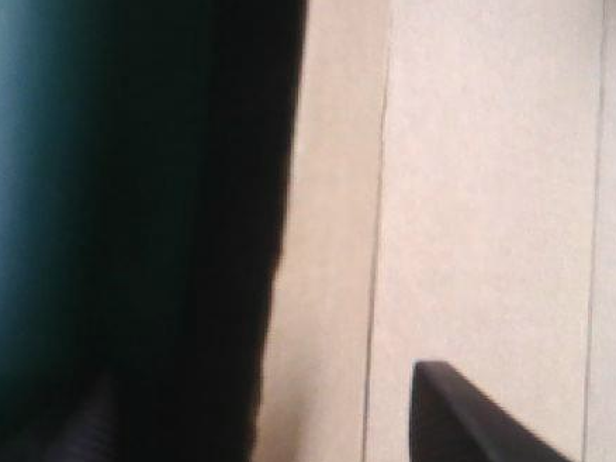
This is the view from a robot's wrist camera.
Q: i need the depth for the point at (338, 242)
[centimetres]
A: Roughly 19.4 cm.
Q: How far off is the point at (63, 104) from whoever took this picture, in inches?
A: Around 5.1 in.
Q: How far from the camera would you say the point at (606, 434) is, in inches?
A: Maybe 13.4 in.
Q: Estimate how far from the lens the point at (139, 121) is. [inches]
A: Somewhere near 5.5 in.
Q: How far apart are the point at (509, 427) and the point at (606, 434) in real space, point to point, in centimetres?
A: Straight line: 27.8 cm.
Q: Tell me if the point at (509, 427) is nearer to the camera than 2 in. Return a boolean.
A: false
